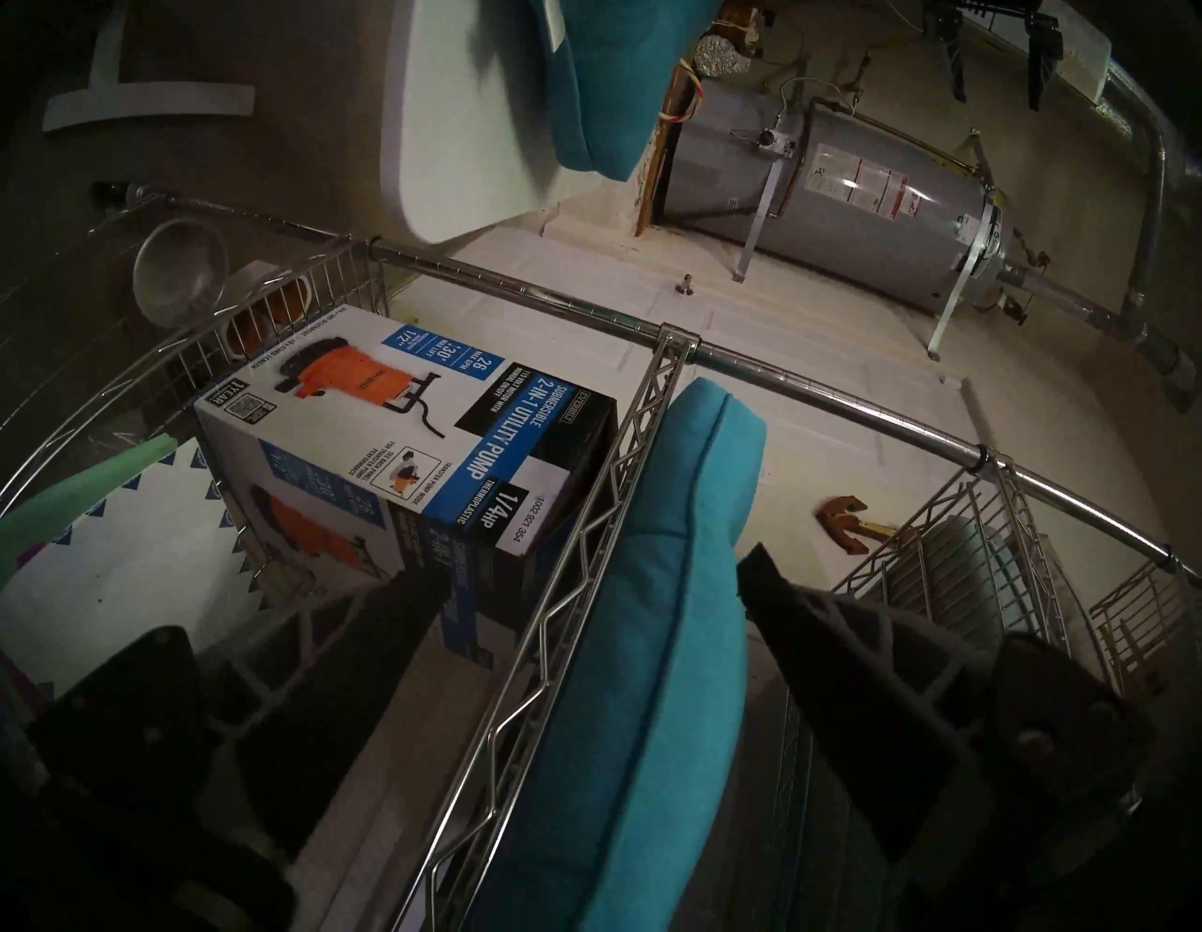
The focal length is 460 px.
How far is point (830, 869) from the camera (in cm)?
39.9
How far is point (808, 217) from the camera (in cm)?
170.9
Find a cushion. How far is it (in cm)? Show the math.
Pixel: (669, 618)
Opposite edges: (576, 651), (742, 716)
Apparent span = √((742 - 576)² + (716 - 651)²) = 178 px
Real span ≈ 8.7 cm
Distance from the camera = focal length · real span / apparent span = 460 · 8.7 / 178 = 22.5 cm
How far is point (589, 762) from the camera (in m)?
0.177
